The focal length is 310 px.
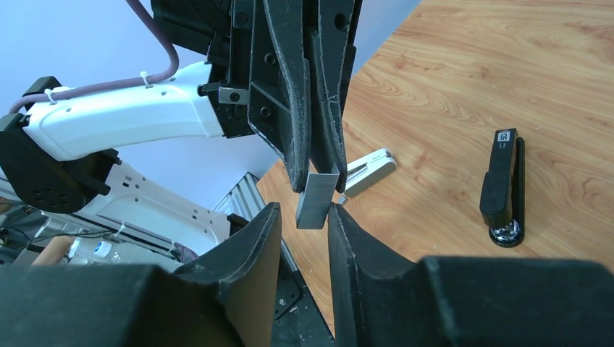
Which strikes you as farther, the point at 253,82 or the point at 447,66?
the point at 447,66

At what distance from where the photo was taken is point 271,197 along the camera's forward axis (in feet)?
2.363

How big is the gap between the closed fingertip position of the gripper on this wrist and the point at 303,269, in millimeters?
435

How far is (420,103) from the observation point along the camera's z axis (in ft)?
1.868

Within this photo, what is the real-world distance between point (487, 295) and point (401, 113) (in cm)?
59.4

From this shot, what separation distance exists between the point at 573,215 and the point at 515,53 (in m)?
0.283

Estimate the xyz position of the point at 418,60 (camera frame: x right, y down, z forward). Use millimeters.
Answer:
(234, -227, 628)

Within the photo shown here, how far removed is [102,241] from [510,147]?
0.779 meters

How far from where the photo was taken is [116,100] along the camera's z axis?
286 mm

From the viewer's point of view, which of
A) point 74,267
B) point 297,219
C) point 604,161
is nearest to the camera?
point 74,267

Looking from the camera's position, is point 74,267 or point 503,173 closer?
point 74,267

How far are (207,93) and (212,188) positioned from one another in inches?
23.33

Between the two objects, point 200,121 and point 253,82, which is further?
point 200,121

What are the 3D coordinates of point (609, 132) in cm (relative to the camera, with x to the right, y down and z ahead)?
(35.6, -4.6, 35.9)

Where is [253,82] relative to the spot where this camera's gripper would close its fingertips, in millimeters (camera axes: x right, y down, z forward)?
(-22, -68, 23)

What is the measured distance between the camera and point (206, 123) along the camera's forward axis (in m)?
0.293

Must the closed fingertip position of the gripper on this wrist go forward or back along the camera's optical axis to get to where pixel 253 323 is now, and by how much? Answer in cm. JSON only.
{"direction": "back", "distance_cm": 7.6}

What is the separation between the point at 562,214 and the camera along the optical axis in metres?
0.350

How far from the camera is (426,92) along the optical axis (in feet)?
1.877

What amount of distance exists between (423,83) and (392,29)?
0.877 feet

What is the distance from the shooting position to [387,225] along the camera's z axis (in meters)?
0.491

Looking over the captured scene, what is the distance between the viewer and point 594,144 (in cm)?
36.2

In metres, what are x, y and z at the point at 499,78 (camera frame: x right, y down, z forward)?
(0.310, -0.148, 0.486)

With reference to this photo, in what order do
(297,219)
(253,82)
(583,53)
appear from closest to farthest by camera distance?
1. (297,219)
2. (253,82)
3. (583,53)

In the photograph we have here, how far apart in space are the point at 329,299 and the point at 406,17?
64.9cm

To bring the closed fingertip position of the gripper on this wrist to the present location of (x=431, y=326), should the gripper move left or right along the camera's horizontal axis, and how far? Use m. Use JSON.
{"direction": "right", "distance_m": 0.019}

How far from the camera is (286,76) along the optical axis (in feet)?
0.443
